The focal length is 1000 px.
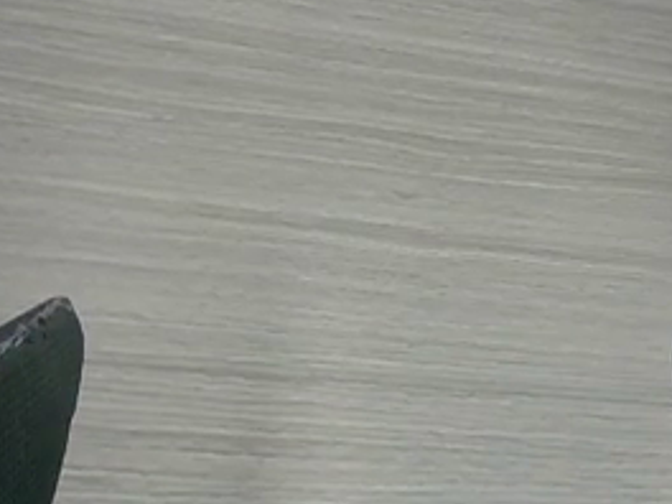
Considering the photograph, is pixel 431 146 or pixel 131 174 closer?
pixel 131 174

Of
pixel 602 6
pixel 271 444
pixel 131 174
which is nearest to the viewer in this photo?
pixel 271 444

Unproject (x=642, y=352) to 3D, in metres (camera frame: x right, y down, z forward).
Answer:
(0.136, 0.044, 0.434)

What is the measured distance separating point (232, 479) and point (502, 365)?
0.121 meters

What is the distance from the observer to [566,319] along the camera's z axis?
1.418ft

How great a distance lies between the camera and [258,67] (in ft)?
1.459

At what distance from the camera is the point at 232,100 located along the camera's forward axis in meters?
0.436

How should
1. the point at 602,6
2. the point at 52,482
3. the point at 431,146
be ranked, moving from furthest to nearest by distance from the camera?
the point at 602,6 > the point at 431,146 > the point at 52,482

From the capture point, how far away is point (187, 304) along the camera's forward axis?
40.2 cm

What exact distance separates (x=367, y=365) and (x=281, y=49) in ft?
0.486

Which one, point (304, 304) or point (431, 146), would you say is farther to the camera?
point (431, 146)

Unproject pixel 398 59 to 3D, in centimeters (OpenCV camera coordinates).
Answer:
(2.9, -8.9, 46.0)

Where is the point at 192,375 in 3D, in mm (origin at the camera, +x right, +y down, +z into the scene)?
(-55, 47, 393)

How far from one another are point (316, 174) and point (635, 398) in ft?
0.550

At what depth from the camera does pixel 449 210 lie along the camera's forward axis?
0.439m

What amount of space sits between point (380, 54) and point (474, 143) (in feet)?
0.197

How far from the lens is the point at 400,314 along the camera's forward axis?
41.8 centimetres

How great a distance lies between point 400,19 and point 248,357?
0.179 meters

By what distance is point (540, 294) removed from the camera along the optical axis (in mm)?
434

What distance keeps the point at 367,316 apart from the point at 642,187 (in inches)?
5.96

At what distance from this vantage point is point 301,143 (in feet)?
1.430

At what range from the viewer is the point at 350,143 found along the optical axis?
17.34 inches

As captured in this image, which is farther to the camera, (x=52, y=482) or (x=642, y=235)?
(x=642, y=235)
